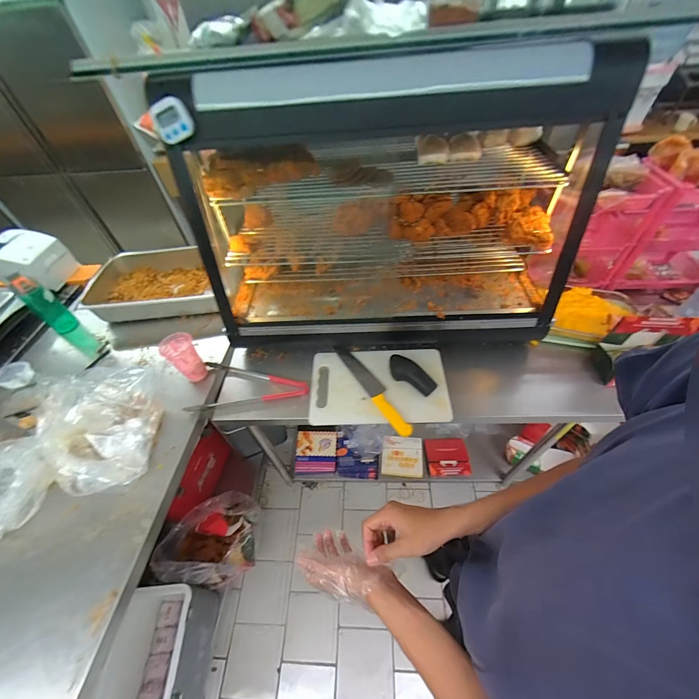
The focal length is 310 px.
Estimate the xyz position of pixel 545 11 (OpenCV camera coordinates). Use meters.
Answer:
(0.363, -0.625, 0.577)

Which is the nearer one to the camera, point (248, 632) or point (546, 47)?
point (546, 47)

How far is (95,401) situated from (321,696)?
1.28 meters

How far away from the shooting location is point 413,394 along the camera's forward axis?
82.6cm

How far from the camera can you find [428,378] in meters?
0.83

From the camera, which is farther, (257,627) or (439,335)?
(257,627)

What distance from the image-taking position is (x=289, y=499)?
1596 millimetres

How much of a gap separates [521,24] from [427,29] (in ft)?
0.55

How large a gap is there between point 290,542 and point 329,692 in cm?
50.7

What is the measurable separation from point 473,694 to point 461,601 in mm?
82

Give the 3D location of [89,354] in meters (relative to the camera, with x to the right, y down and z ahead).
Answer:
(-1.018, 0.021, 1.219)

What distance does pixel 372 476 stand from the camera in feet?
4.54

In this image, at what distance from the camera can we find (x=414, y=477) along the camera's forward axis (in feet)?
4.49

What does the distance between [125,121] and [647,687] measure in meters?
3.04

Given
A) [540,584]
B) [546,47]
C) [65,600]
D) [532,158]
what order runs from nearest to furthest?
[540,584] < [546,47] < [65,600] < [532,158]

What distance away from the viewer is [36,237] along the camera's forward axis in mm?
1271

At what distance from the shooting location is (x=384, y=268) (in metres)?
0.91

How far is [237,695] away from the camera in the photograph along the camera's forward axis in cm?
113.3

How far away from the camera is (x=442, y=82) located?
566 mm

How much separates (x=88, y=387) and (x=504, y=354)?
1.12 meters

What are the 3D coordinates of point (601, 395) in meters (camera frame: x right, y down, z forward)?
(0.646, 0.117, 0.799)

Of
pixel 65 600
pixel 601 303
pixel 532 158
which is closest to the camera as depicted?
pixel 65 600

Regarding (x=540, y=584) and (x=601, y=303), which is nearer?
(x=540, y=584)
